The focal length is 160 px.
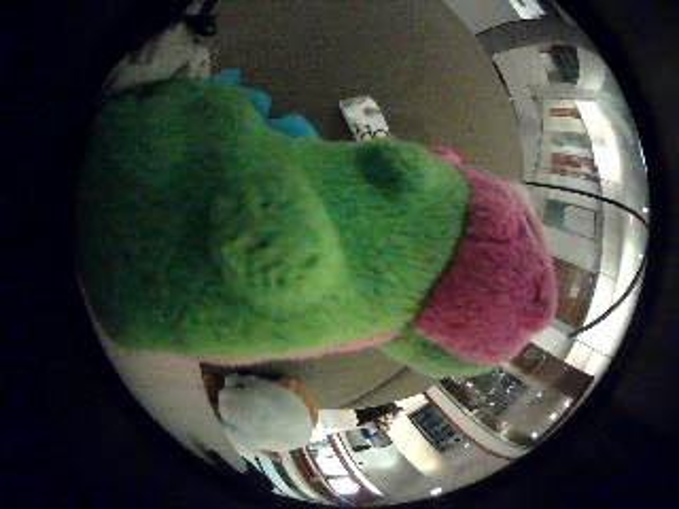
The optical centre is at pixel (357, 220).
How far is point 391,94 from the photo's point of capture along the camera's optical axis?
0.10 meters

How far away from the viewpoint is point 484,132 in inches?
5.89

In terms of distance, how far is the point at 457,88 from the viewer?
120mm

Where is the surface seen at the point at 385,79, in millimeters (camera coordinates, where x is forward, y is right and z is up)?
(93, 17, 100)

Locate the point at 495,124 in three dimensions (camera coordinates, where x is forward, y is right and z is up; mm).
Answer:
(159, 188, 130)

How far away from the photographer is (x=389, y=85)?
3.75 inches

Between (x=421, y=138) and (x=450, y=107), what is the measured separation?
0.06m

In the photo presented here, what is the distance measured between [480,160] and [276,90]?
20.6 cm

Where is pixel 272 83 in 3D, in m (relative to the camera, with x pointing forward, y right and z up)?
(0.068, -0.052, 0.078)

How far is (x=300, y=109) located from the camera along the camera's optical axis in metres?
0.08

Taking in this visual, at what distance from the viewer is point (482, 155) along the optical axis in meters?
0.15

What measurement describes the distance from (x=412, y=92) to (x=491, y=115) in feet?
0.49

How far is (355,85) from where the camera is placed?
87 millimetres

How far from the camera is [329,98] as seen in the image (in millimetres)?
84

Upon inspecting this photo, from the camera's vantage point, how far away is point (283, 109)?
0.248ft

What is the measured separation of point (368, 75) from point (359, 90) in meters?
0.01

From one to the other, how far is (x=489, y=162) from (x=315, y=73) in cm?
21.2
